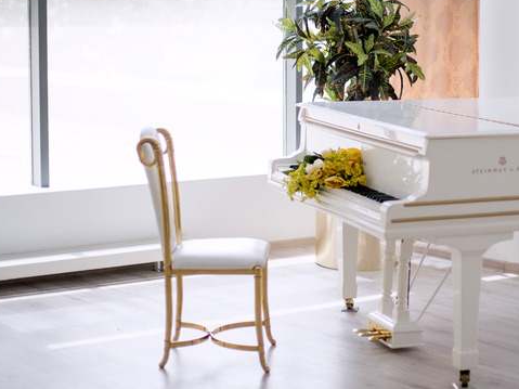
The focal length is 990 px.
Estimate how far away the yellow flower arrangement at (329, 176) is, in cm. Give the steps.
Edge pixels: (283, 185), (364, 166)
Actual size ~ 35.6 cm
Size in the image = sqrt((364 - 283)**2 + (185 - 166)**2) = 83 px
Distance from the camera = focal length * actual size / size in the image = 990 * 35.6 / 83 = 424.6 cm
